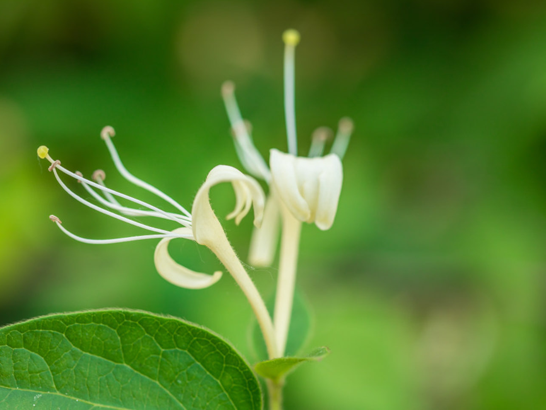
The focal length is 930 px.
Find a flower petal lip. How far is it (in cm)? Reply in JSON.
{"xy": [242, 202], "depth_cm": 13.5}
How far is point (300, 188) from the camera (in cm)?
12.5
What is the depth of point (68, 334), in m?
0.116
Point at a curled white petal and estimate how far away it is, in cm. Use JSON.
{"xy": [308, 186], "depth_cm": 12.5}
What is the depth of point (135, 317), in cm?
11.6
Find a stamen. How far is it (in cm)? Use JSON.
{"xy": [119, 194], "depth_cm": 14.0}
